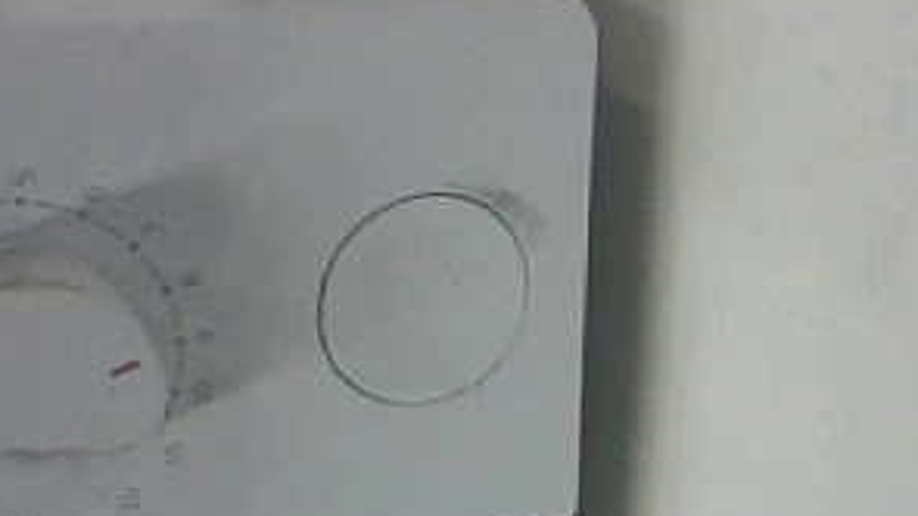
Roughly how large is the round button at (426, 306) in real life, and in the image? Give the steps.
Actual size: about 3.4 cm
Edges: (426, 194), (426, 402)
Size in pixels = 402 - 194 = 208 px
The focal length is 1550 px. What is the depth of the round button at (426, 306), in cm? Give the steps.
Depth = focal length * actual size / size in pixels = 1550 * 3.4 / 208 = 25.3 cm
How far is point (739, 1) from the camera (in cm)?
22.6
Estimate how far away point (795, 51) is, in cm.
21.6
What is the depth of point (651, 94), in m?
0.253
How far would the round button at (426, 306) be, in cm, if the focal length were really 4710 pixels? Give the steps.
Depth = focal length * actual size / size in pixels = 4710 * 3.4 / 208 = 77.0 cm
